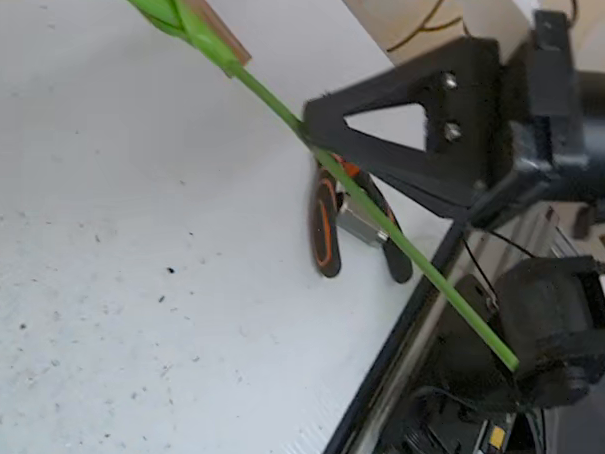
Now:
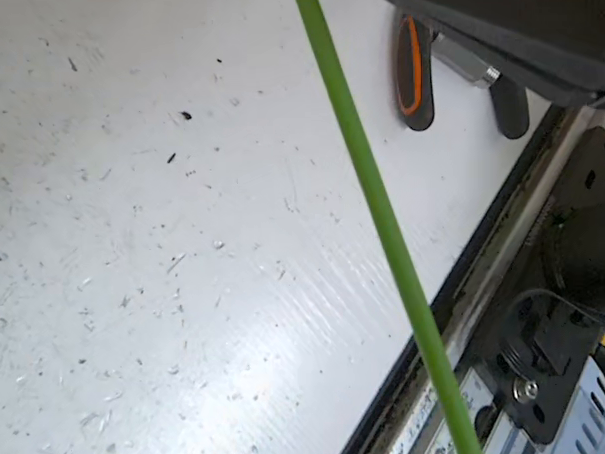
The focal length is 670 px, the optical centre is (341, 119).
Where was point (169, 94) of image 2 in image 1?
[159, 256]
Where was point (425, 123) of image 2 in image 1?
[335, 272]
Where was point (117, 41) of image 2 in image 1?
[124, 223]
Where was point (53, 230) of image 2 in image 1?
[87, 346]
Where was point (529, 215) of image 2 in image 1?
[420, 340]
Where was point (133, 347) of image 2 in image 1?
[140, 427]
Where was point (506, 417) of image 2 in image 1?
out of view
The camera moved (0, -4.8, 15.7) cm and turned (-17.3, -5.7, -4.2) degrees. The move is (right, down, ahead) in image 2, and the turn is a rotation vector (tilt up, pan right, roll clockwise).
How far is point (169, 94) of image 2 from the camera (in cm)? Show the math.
Match in image 1: (159, 256)
Lens distortion: small, but non-square pixels can throw off triangulation
Estimated depth ≈ 29.1 cm
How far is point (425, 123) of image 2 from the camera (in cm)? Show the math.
Match in image 1: (335, 272)
Lens distortion: small, but non-square pixels can throw off triangulation
Estimated depth ≈ 36.1 cm
